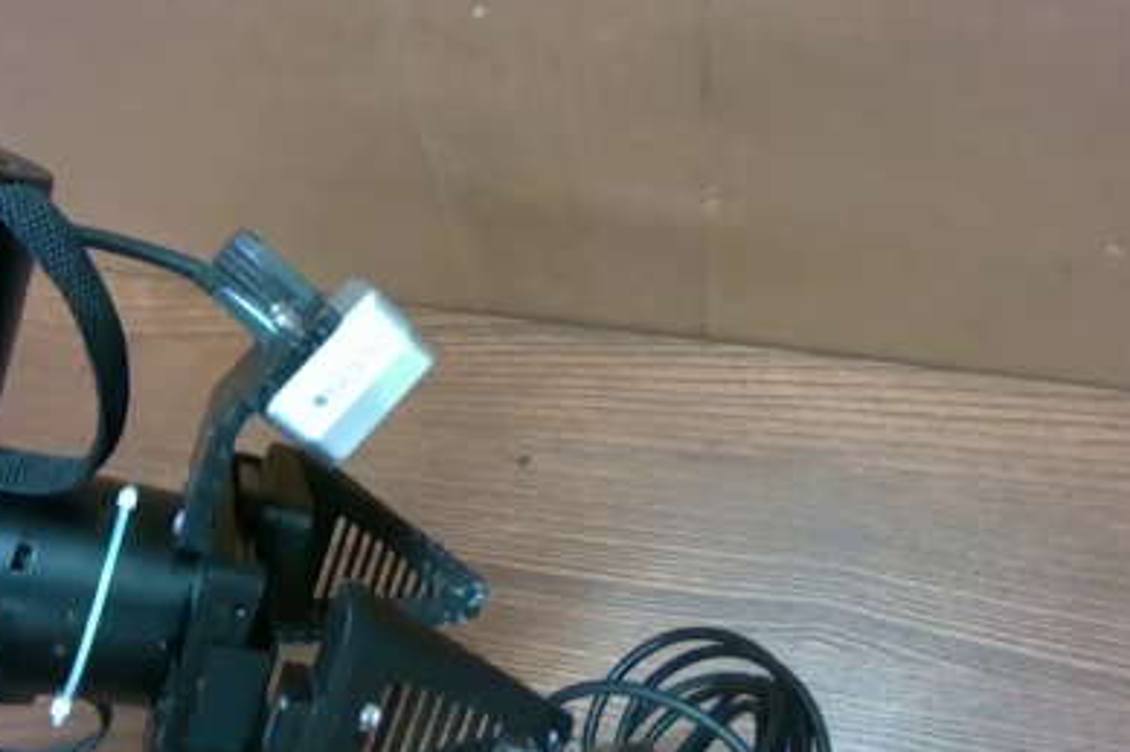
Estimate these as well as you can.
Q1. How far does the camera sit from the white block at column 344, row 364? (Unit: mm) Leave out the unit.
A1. 232

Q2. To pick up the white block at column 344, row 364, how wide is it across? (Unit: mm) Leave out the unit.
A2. 23

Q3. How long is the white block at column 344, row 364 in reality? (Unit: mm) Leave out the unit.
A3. 41

